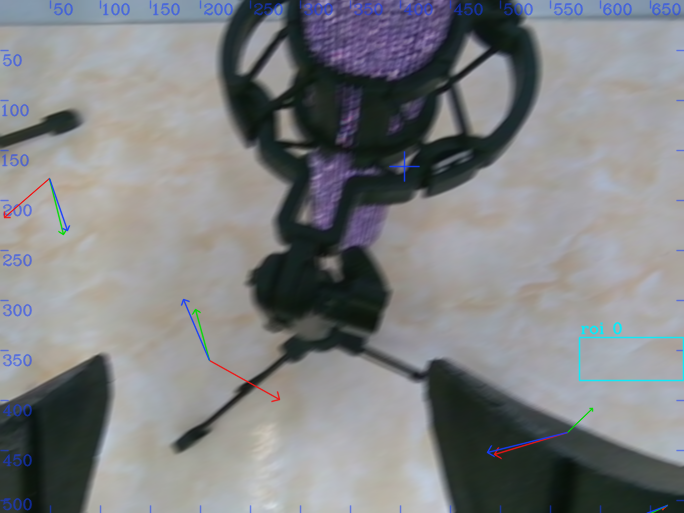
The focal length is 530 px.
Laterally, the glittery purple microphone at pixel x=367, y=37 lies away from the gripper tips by 2.6 cm right.
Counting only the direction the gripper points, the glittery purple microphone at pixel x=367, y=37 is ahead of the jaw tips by 6.0 cm.
